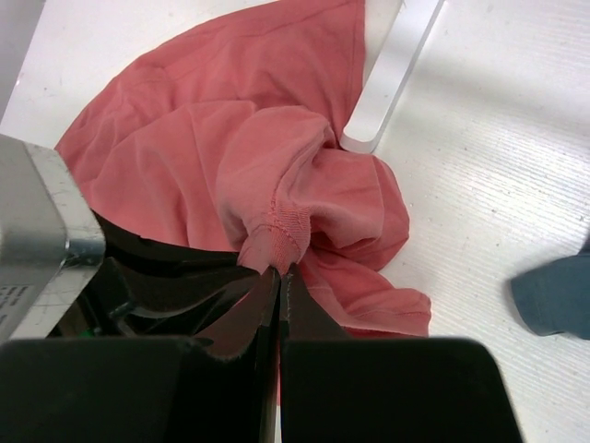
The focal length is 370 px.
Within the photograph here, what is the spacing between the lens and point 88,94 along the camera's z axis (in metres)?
0.49

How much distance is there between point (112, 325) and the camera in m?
0.12

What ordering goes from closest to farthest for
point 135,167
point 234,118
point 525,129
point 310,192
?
point 310,192 < point 525,129 < point 234,118 < point 135,167

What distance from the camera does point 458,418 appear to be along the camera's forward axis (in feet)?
0.10

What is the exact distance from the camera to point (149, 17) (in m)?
0.46

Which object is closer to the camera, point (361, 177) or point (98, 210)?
point (361, 177)

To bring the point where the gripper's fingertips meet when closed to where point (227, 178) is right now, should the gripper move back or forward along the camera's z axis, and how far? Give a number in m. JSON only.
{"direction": "forward", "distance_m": 0.065}

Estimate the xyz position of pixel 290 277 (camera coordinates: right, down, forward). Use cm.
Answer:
(-0.2, 1.8, 12.6)

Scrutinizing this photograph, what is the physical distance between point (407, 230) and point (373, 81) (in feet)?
0.45

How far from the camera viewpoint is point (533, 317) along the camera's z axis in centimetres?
26.9

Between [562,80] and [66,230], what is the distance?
0.35 m

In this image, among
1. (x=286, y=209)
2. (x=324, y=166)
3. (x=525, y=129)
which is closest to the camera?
(x=286, y=209)

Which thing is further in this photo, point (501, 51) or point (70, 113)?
point (70, 113)

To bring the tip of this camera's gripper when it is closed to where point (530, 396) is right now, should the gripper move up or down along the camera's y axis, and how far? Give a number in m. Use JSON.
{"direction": "down", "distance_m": 0.114}

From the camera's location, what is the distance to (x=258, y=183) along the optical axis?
0.642 feet

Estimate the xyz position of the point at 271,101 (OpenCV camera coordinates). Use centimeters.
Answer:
(-2.6, -12.4, 37.0)

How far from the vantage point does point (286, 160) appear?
0.20 metres

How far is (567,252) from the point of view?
278mm

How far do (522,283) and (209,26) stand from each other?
0.41 m

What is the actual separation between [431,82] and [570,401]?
27.8cm

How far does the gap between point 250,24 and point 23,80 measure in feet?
1.31

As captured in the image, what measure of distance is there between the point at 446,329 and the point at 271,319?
260 millimetres

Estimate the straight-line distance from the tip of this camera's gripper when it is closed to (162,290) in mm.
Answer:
52

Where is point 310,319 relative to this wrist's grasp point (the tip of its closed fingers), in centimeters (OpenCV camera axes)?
(0.8, 0.4, -6.1)

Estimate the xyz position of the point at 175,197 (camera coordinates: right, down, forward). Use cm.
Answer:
(-12.4, -2.7, 37.3)

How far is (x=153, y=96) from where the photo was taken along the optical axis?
1.381ft
